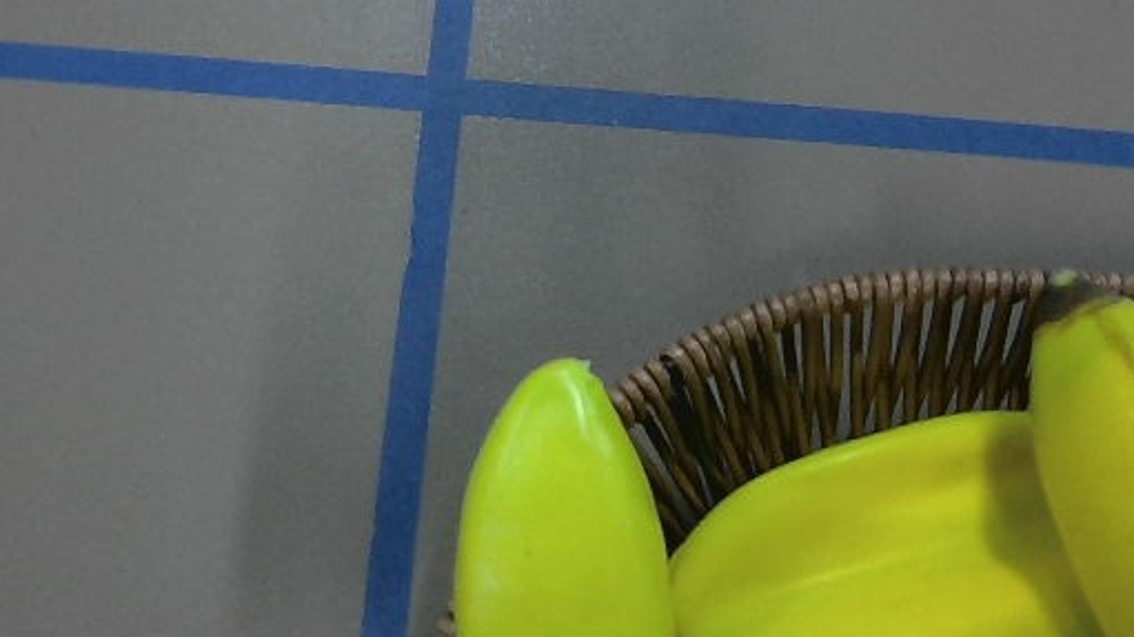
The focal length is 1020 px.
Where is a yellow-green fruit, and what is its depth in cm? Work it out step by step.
Position in the image: (564, 618)
Endpoints: (455, 581), (666, 570)
Apparent span = √((666 − 455)² + (581 − 570)²) = 211 px
Physical span ≈ 3.5 cm
Depth = focal length × physical span ÷ apparent span = 1020 × 3.5 ÷ 211 = 16.9 cm
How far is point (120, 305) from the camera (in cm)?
24.5
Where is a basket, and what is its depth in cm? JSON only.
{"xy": [819, 365], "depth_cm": 21.6}
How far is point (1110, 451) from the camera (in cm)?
14.9
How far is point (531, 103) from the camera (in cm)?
26.6
